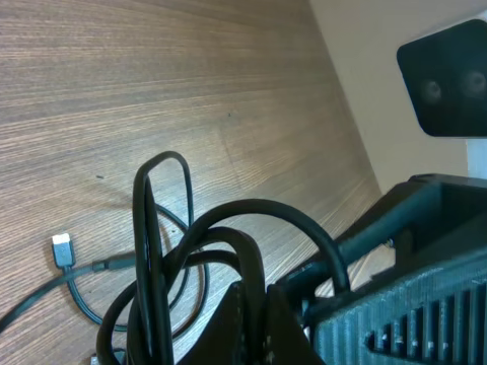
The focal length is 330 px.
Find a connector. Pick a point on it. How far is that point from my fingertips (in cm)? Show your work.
Where the fingertips would meet: pixel (254, 299), depth: about 9.5 cm
Connector: pixel (61, 242), depth: about 27.9 cm
Forward = object depth - fingertip depth = 27.9 - 9.5 = 18.4 cm
Right of the fingertips: about -16.7 cm
Down from the fingertips: about 1.7 cm
Straight-line distance = sqrt(forward^2 + right^2 + down^2) = sqrt(18.4^2 + (-16.7)^2 + 1.7^2) = 24.9 cm
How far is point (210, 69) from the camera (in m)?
0.472
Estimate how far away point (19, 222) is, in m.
0.261
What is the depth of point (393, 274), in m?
0.092
